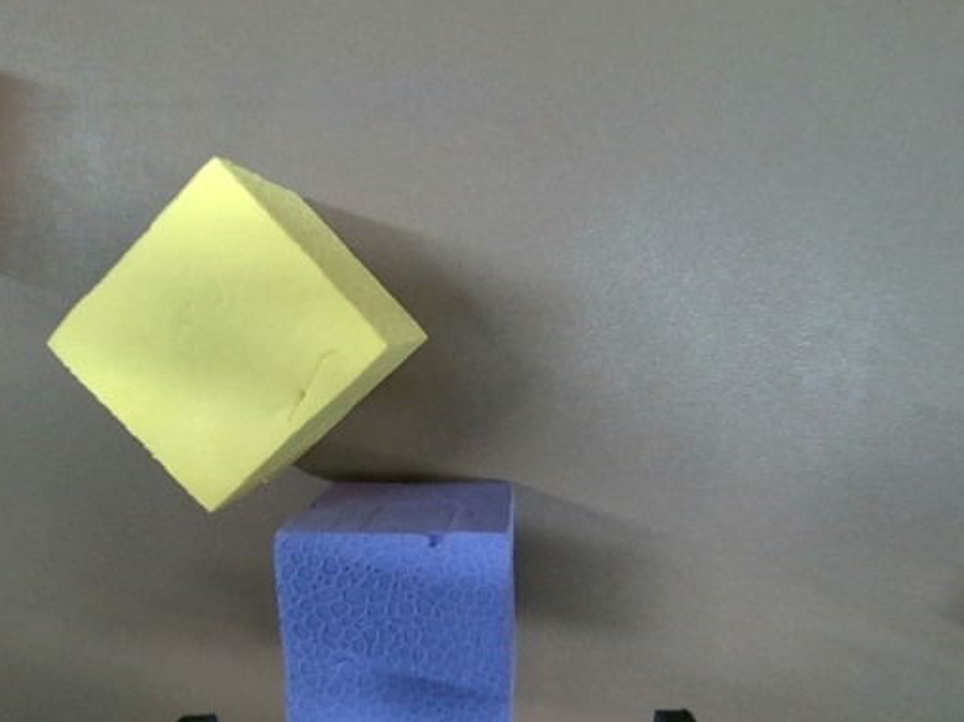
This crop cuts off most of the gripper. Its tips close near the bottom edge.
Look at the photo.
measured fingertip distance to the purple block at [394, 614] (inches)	1.2
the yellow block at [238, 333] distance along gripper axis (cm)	2.0
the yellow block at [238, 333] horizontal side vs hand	left
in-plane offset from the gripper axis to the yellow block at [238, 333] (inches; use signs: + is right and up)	-1.9, 3.4
